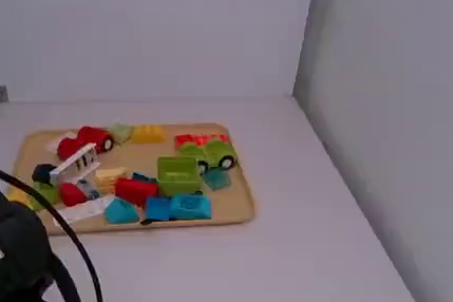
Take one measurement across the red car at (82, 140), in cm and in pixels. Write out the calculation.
Real size ~ 9.2 cm
Edges: (58, 146), (111, 135)
Size in pixels = sqrt((111 - 58)**2 + (146 - 135)**2) = 54 px
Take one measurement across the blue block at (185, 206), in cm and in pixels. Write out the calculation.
Real size ~ 5.9 cm
Edges: (170, 206), (210, 206)
Size in pixels = 210 - 170 = 40 px
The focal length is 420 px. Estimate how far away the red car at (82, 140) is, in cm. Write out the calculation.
Depth = focal length * real size / size in pixels = 420 * 9.2 / 54 = 71.6 cm
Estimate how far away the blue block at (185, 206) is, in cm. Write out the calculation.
Depth = focal length * real size / size in pixels = 420 * 5.9 / 40 = 62.0 cm
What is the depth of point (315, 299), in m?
0.512
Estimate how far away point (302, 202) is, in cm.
65.3
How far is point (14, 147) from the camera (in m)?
0.755
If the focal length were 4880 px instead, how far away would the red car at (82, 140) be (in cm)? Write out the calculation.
Depth = focal length * real size / size in pixels = 4880 * 9.2 / 54 = 831.4 cm
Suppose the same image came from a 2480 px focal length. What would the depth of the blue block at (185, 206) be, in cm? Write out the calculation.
Depth = focal length * real size / size in pixels = 2480 * 5.9 / 40 = 365.8 cm
